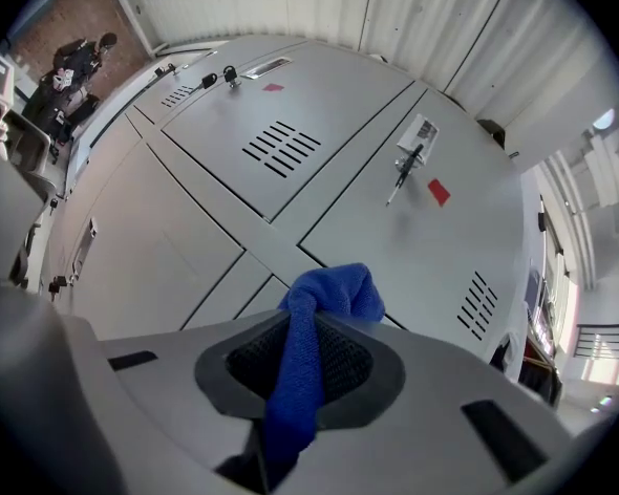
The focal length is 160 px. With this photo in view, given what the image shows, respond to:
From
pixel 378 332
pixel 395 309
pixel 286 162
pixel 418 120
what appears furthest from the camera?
pixel 418 120

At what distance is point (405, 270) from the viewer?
130 millimetres

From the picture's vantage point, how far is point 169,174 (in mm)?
140

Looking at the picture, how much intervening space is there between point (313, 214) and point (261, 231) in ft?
0.154

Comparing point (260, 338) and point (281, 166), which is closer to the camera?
point (260, 338)

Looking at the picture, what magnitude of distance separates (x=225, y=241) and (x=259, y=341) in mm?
90

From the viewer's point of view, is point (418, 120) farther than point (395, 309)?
Yes

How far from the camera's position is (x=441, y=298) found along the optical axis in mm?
126

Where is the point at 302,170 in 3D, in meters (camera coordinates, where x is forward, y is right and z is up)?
(0.143, -0.007, 0.075)

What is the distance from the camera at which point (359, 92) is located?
17.1 cm

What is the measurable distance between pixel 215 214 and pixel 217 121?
0.466 ft

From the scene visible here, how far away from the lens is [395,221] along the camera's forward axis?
0.137m

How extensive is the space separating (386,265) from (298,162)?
0.423 feet

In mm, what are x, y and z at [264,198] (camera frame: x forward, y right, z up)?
(137, -41, 44)

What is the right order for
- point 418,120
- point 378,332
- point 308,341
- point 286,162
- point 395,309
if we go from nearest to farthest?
point 378,332, point 308,341, point 395,309, point 286,162, point 418,120

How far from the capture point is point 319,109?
16.0 centimetres

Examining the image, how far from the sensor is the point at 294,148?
0.485 feet

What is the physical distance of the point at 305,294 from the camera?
112 millimetres

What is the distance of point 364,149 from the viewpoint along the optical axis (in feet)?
0.493

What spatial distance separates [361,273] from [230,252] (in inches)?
4.32

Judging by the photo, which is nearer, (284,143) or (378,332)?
(378,332)

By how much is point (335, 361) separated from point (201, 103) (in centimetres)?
35.8

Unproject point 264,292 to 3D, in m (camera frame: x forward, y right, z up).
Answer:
(0.124, -0.036, -0.036)
